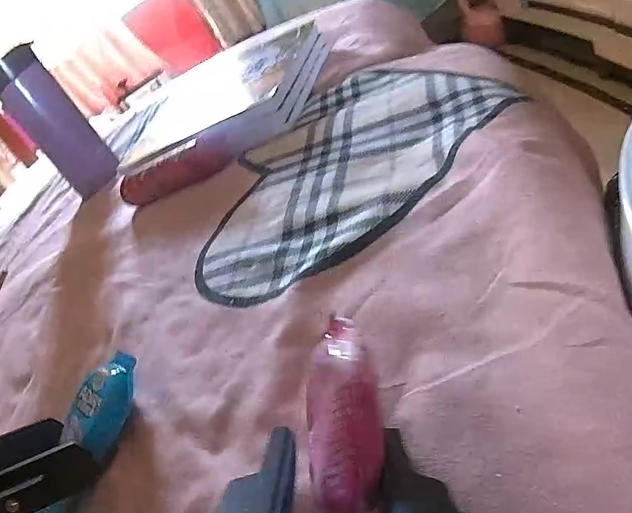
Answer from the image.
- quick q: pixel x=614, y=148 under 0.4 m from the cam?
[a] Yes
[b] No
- [b] No
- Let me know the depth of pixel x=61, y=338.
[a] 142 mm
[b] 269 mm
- [b] 269 mm
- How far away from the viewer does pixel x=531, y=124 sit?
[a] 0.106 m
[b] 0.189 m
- [b] 0.189 m
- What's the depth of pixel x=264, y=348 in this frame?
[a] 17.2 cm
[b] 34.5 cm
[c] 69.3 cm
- [a] 17.2 cm
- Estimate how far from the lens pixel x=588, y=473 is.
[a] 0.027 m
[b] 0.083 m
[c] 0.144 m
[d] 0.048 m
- [b] 0.083 m
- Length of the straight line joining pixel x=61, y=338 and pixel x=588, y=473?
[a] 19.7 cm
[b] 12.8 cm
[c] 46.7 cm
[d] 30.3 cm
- [d] 30.3 cm
